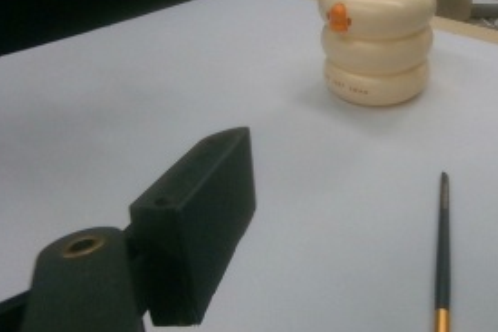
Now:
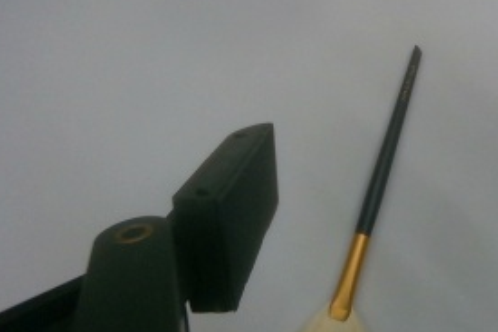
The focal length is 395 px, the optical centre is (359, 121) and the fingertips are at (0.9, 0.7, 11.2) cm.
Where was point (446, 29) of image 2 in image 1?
[463, 158]
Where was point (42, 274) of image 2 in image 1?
out of view
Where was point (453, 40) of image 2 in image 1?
[471, 165]
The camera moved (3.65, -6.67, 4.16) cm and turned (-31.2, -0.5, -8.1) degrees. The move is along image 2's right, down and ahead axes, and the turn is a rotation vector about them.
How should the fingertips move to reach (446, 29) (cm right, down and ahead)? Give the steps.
In image 1: (463, 158)
Lens distortion: small
Without the rotation = (463, 158) rotated by (31.2, 0.5, 8.1) degrees = (486, -53)
Disparity in y = -53 - 29 = -82 px
Pixels from centre = -53 - 121 = -174 px
Depth = (focal length * move down - pixels from centre * move ahead) / disparity = (395 * (-6.67) - (-174) * 4.16) / (-82) = (-2634.65 - (-723.84)) / (-82) = -1910.81 / (-82) = 23.3 cm
Right of the camera = (x - centre x) * depth / focal length = (446 - 359) * 23.3 / 395 = 5.1 cm
Down from the camera = (y - centre y) * depth / focal length = (29 - 121) * 23.3 / 395 = -5.4 cm
From the fingertips = (right, down, depth) - fingertips = (5.1, -5.4, 23.3) - (0.9, 0.7, 11.2) = (4.2, -6.1, 12.1) cm
If I closed now, would that point be between the fingertips? no
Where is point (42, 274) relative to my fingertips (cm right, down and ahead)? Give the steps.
In image 1: out of view, so can't triangulate
Depth by eye: about 16.5 cm
Right of the camera: about -13.4 cm
Down from the camera: about 6.5 cm
From the fingertips = (right, down, depth) - fingertips = (-13.4, 6.5, 16.5) - (0.9, 0.7, 11.2) = (-14.3, 5.8, 5.3) cm
If I closed now, would that point be between the fingertips? no
